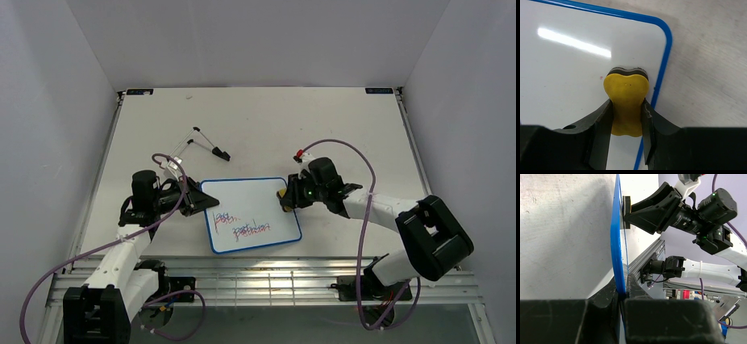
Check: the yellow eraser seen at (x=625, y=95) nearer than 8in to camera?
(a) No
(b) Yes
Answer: (b) Yes
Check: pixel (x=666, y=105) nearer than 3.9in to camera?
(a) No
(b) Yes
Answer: (a) No
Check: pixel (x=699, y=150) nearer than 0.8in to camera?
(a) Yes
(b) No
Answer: (b) No
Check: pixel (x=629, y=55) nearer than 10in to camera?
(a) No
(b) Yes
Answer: (b) Yes
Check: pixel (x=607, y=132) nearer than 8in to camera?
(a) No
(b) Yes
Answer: (b) Yes
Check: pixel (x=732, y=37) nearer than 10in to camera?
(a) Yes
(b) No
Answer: (a) Yes
